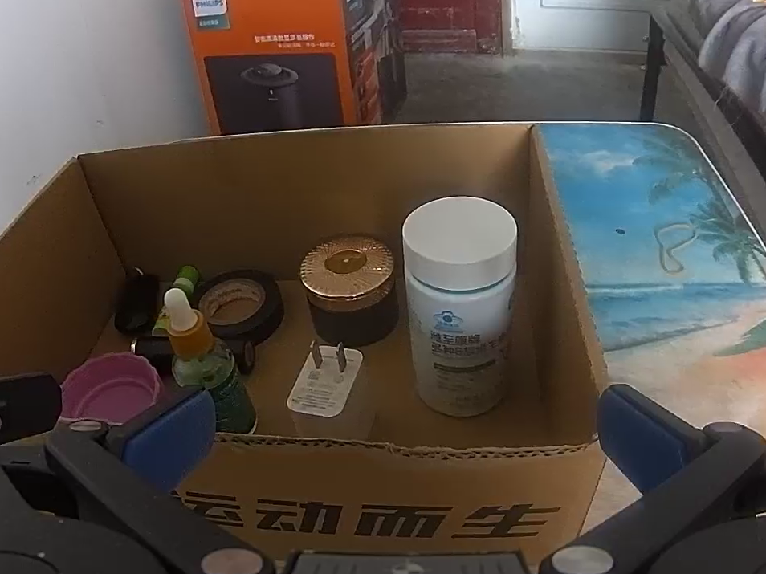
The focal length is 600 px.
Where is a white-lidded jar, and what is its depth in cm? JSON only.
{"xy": [459, 241], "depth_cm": 25.7}
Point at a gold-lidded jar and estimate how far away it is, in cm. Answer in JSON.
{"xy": [348, 274], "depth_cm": 34.1}
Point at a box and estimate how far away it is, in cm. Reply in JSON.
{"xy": [312, 53], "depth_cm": 131.1}
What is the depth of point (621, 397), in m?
0.11
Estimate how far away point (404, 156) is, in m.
0.35
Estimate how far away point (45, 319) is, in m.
0.32
